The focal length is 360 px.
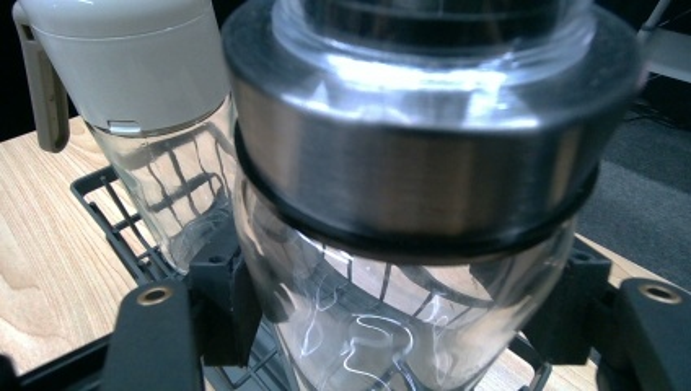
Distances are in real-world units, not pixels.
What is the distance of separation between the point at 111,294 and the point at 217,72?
0.678 feet

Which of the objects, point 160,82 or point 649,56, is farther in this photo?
point 649,56

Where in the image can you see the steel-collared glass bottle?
[408,212]

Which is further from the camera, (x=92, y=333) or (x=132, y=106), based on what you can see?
(x=92, y=333)

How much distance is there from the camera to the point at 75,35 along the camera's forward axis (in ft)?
0.358

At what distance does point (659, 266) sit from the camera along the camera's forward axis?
3.482ft

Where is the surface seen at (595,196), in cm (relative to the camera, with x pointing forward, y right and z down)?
(126.9, 90.5, 0.4)

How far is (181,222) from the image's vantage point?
0.174 m

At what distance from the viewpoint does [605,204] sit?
1.239 m

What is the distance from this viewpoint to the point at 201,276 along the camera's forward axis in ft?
0.231

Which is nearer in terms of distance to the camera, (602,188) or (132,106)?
(132,106)

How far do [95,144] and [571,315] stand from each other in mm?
452

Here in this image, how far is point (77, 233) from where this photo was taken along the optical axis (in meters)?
0.296

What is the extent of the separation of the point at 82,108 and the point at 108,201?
235 mm

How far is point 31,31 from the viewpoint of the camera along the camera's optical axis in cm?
13.0

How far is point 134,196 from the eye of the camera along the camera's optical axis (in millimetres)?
163

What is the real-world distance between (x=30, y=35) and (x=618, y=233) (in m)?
1.442

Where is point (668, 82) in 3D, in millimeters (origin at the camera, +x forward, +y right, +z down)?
(1590, 1463, -511)
